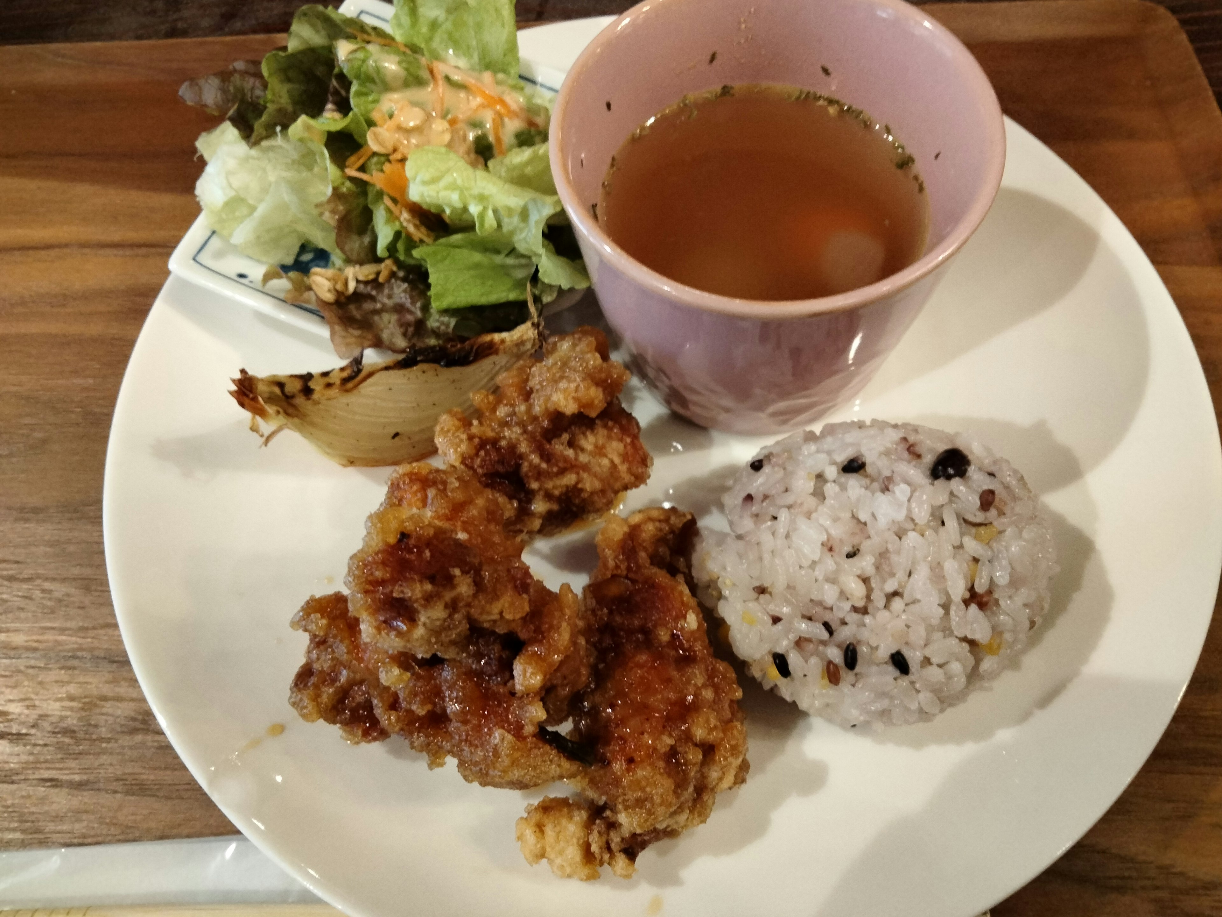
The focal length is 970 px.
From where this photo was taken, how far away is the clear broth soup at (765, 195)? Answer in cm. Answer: That's 23.0 cm.
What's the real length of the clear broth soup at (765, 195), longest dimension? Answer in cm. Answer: It's about 7.5 cm long.
